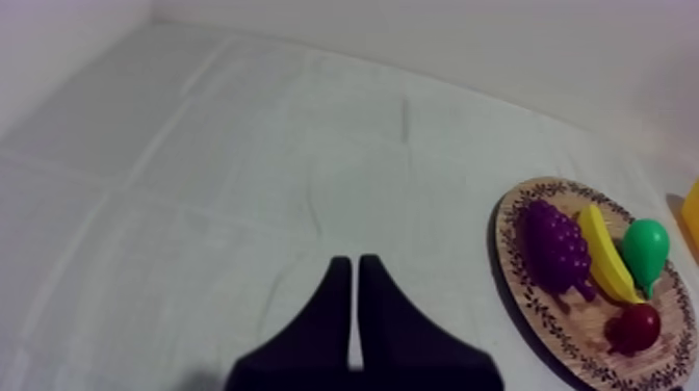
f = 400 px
closer to viewer the spot at (19, 144) vs the spot at (352, 59) ... spot at (19, 144)
the spot at (33, 287) distance to camera (inches) ... 10.2
farther of the spot at (642, 201) and the spot at (541, 303) ... spot at (642, 201)
the spot at (336, 150) observed depth (inches) ... 17.8
